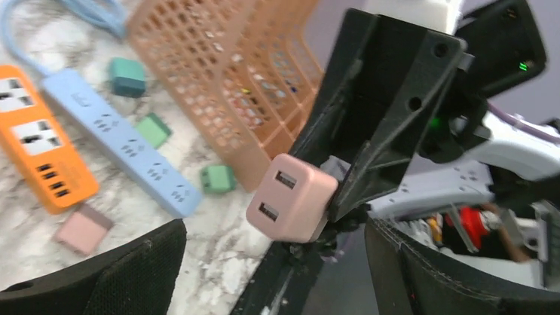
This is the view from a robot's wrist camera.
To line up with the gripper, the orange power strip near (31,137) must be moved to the right in this image.
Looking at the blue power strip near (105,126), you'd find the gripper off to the right in this shot.
